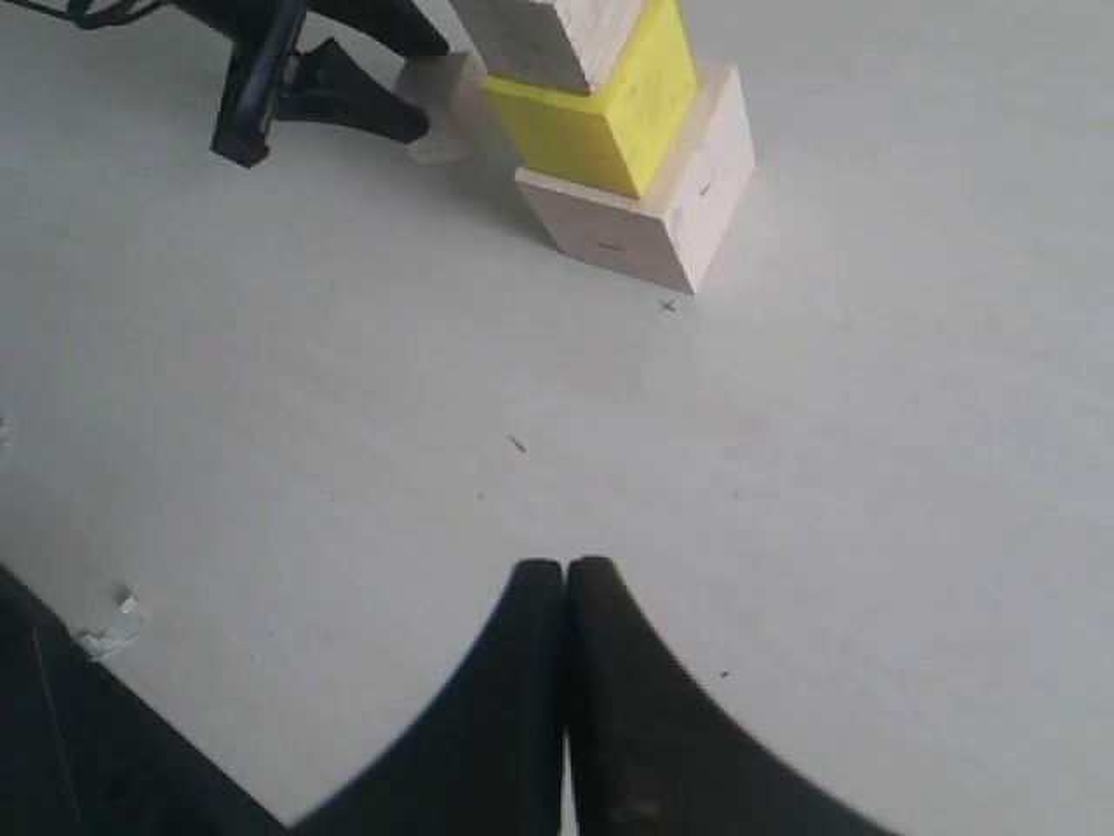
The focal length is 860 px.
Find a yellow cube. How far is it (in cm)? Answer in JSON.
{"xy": [604, 140], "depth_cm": 34.2}
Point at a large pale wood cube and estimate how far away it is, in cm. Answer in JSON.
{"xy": [658, 239], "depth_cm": 39.6}
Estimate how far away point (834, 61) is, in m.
0.460
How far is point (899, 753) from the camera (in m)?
0.346
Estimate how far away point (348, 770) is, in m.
0.426
